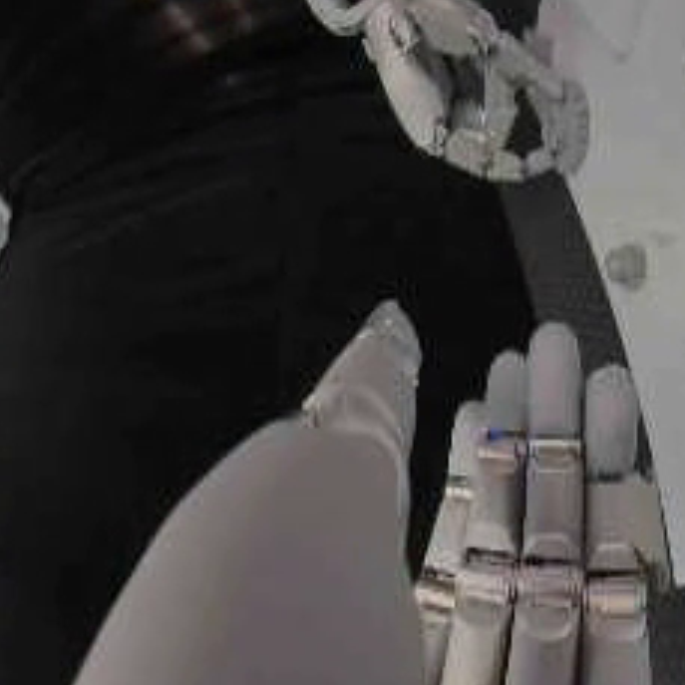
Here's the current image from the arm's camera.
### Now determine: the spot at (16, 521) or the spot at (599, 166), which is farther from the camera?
spot at (16, 521)

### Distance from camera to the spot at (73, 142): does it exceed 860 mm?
yes

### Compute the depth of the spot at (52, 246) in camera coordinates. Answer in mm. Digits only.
1297

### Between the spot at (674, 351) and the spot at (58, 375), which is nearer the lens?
spot at (674, 351)

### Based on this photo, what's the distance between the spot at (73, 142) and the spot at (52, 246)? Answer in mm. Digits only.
393

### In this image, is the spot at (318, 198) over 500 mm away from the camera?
yes

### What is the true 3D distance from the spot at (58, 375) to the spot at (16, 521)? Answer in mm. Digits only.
333

